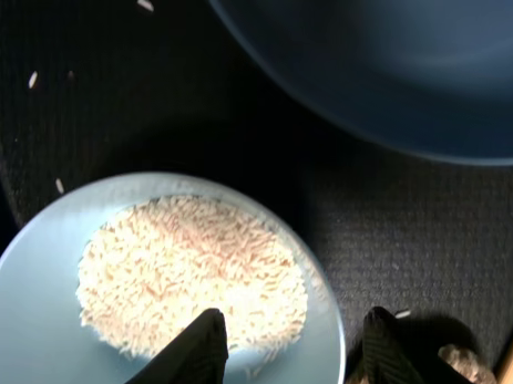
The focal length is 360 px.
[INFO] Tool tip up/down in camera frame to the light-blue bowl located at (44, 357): down
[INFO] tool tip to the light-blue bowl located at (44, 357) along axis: 0.022 m
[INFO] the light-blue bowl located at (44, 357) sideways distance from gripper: 0.093 m left
